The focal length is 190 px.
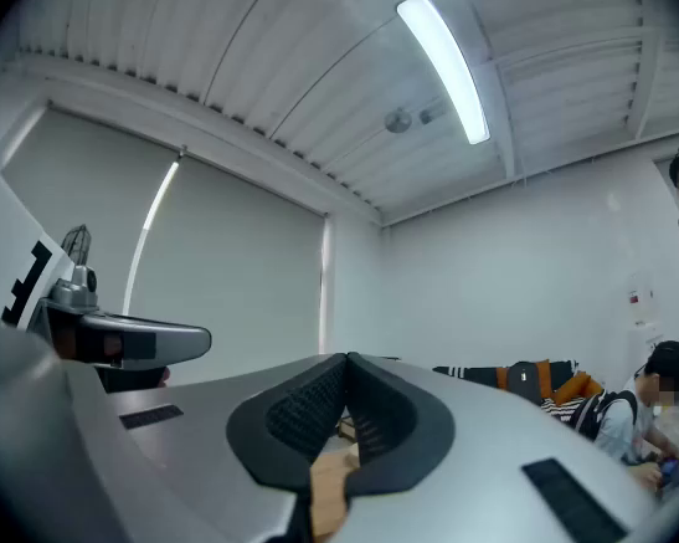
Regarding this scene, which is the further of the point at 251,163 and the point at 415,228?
the point at 415,228

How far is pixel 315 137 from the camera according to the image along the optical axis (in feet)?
6.122

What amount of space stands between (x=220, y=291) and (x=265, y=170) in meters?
1.450

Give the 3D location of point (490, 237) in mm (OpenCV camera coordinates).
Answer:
(2075, -435, 2127)

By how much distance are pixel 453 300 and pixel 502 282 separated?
0.698 meters

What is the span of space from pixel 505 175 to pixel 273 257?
3246 mm

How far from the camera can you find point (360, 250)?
2.919 meters

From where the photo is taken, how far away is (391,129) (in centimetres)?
130.2

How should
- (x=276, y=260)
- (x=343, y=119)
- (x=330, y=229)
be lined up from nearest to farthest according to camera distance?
(x=343, y=119) → (x=276, y=260) → (x=330, y=229)

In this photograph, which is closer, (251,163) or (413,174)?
(251,163)

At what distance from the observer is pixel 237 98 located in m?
1.329

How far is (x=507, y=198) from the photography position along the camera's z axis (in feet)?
6.485

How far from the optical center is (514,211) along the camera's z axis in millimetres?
1900

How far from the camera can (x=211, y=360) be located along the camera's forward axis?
1516 millimetres

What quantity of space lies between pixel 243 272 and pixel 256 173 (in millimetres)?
1139

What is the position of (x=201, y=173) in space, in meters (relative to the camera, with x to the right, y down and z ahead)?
(-1.508, -1.040, 1.631)

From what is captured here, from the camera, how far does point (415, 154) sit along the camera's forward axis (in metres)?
2.015

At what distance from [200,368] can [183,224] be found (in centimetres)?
136.9

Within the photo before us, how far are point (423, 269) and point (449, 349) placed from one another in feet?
4.152

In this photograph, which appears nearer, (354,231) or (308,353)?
(308,353)

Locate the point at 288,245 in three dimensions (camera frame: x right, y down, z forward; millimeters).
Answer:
(-641, -324, 2307)

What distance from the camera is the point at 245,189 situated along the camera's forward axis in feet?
6.488

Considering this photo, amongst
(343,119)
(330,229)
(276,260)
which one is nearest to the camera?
(343,119)
